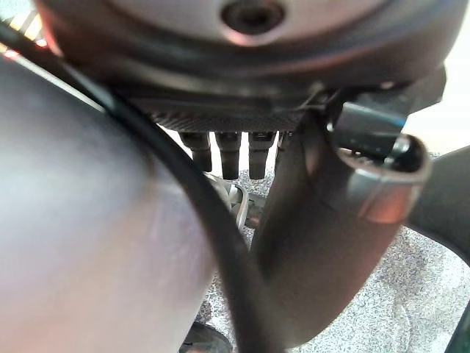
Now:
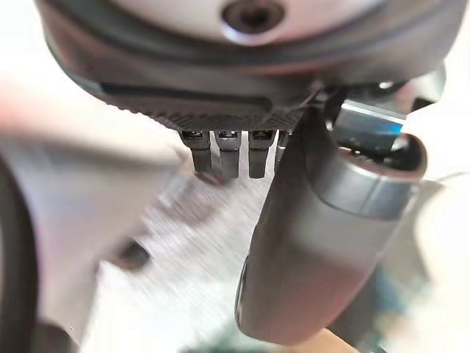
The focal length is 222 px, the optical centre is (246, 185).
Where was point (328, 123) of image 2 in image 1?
on the gripper
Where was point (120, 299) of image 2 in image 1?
out of view
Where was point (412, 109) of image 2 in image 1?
on the gripper
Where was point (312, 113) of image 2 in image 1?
on the gripper
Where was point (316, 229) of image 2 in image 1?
moved
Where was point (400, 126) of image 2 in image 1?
on the gripper
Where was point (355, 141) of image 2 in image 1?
on the gripper
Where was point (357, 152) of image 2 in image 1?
on the gripper
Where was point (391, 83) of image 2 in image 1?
on the gripper
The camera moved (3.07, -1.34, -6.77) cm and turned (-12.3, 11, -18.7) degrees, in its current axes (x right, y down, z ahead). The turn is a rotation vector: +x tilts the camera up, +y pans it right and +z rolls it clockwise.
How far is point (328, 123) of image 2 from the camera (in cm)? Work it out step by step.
Same point in image 1: it moves with the camera, so can't triangulate
Depth by eye ~ 5.6 cm
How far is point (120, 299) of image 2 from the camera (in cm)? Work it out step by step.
Same point in image 1: out of view, so can't triangulate
Depth by eye ~ 59.2 cm
